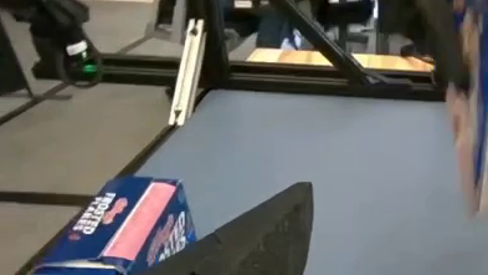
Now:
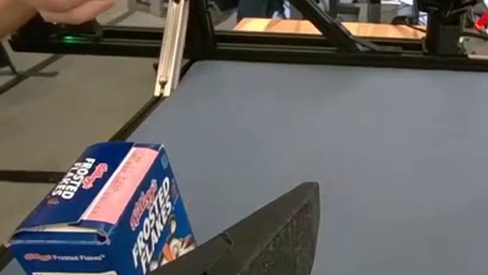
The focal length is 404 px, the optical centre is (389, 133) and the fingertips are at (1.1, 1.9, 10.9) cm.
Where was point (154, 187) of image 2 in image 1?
[171, 222]
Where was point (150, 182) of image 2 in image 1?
[167, 217]
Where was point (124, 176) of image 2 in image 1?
[143, 211]
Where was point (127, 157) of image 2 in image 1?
[146, 192]
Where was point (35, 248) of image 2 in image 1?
out of view
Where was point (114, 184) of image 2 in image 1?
[134, 220]
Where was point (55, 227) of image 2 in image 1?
[75, 262]
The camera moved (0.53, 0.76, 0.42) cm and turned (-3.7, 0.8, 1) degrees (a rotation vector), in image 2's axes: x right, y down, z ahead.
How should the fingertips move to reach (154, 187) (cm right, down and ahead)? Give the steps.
Same point in image 1: (171, 222)
Lens distortion: small
Without the rotation = (171, 222) rotated by (3.7, -0.8, -1) degrees = (168, 199)
Disparity in x = 168 − 154 = 14 px
Pixels from centre = 168 − 389 = -221 px
Depth = (focal length × move right − pixels from centre × move ahead) / disparity = (404 × 0.53 − (-221) × 0.42) / 14 = (214.12 − (-92.82)) / 14 = 306.94 / 14 = 21.9 cm
Right of the camera ≈ -12.9 cm
Down from the camera ≈ 2.9 cm
From the fingertips = (right, down, depth) − fingertips = (-12.9, 2.9, 21.9) − (1.1, 1.9, 10.9) = (-14.0, 1.0, 11.0) cm
Between the fingers? no
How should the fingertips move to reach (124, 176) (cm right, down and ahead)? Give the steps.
Same point in image 1: (143, 211)
Lens distortion: small
Without the rotation = (143, 211) rotated by (3.7, -0.8, -1) degrees = (139, 189)
Disparity in x = 139 − 124 = 15 px
Pixels from centre = 139 − 389 = -250 px
Depth = (focal length × move right − pixels from centre × move ahead) / disparity = (404 × 0.53 − (-250) × 0.42) / 15 = (214.12 − (-105)) / 15 = 319.12 / 15 = 21.3 cm
Right of the camera = (x − centre x) × depth / focal length = (124 − 389) × 21.3 / 404 = -14.0 cm
Down from the camera = (y − centre y) × depth / focal length = (176 − 133) × 21.3 / 404 = 2.3 cm
From the fingertips = (right, down, depth) − fingertips = (-14.0, 2.3, 21.3) − (1.1, 1.9, 10.9) = (-15.1, 0.4, 10.4) cm
Between the fingers? no
